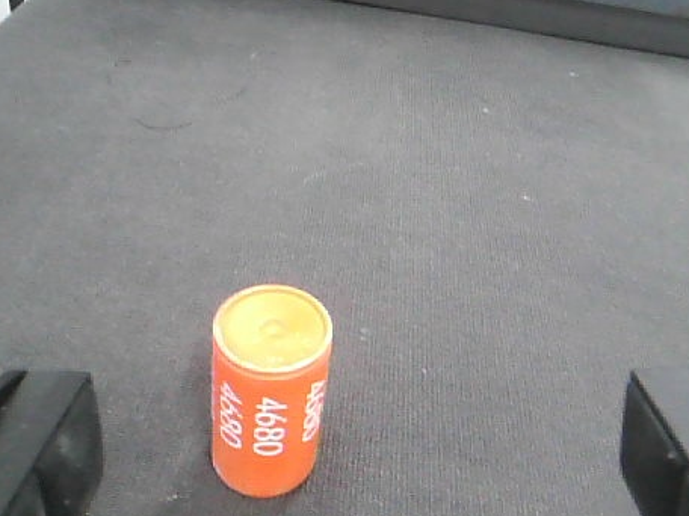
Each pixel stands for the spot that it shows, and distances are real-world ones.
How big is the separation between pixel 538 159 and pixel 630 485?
0.474 metres

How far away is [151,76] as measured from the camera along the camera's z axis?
578mm

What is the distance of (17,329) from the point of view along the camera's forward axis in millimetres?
372

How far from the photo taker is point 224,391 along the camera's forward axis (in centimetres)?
28.3

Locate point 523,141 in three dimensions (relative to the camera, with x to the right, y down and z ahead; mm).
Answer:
(140, -91, 575)

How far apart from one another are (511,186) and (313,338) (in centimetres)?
28.8

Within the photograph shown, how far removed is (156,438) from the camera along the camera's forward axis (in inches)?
13.14

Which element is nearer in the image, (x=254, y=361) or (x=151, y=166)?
(x=254, y=361)

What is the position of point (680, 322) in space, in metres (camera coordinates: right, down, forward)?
(0.197, 0.037, 0.440)

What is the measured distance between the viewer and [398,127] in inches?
22.28

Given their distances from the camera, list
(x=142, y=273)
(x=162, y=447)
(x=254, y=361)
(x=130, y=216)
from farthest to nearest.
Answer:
(x=130, y=216) > (x=142, y=273) > (x=162, y=447) > (x=254, y=361)

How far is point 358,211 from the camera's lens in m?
0.479

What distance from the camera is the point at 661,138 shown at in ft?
2.002

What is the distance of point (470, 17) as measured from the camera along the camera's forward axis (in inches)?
28.63

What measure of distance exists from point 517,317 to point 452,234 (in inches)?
2.95

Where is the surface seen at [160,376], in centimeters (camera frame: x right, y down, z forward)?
(-8.7, 5.6, 36.1)

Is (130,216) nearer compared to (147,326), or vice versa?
(147,326)

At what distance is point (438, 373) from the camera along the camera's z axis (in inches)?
15.15

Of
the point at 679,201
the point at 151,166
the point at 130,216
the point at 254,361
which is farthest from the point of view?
the point at 679,201

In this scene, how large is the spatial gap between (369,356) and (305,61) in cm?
32.9

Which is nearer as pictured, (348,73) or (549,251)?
(549,251)

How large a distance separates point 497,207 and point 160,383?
25.8 centimetres

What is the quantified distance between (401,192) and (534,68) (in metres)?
0.255
